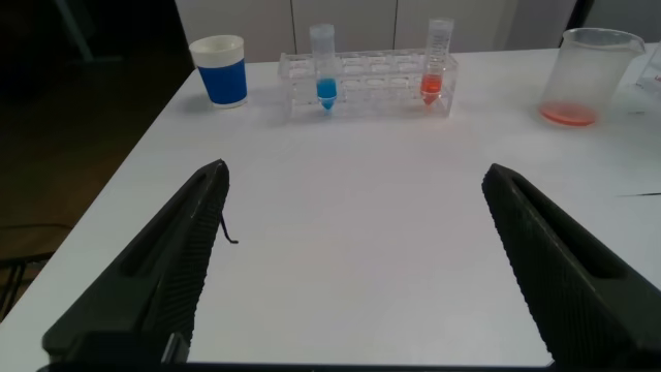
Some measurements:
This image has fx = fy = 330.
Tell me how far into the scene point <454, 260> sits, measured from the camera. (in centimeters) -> ~29.2 cm
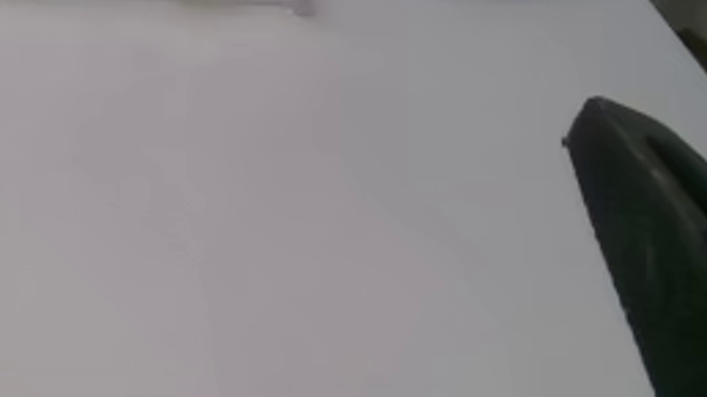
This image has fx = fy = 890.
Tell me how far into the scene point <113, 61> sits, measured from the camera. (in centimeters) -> ~41.1 cm
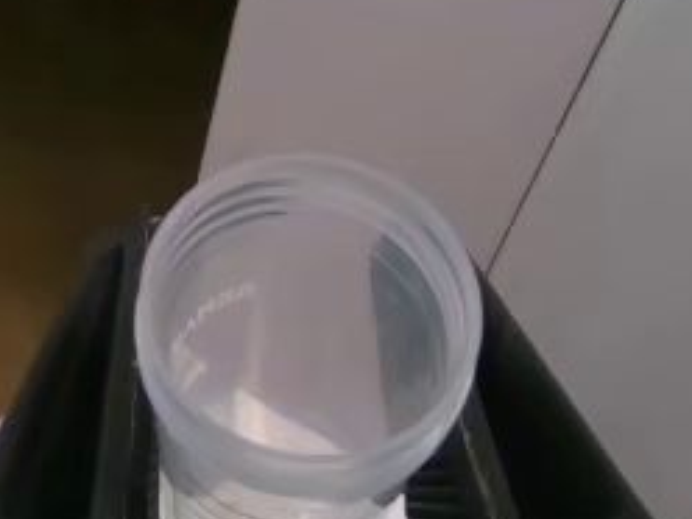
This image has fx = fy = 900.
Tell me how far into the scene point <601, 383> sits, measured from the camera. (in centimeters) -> ~123.4 cm
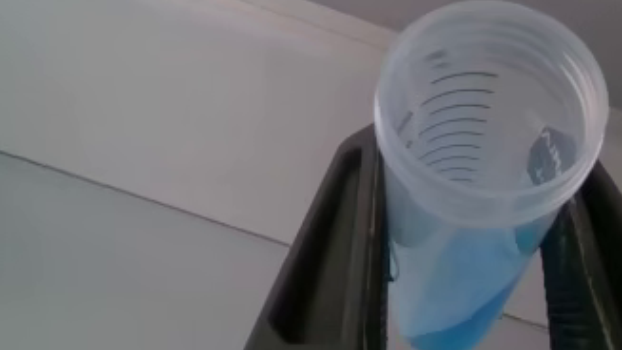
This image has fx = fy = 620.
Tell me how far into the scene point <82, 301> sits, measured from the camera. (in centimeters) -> ~107.1 cm
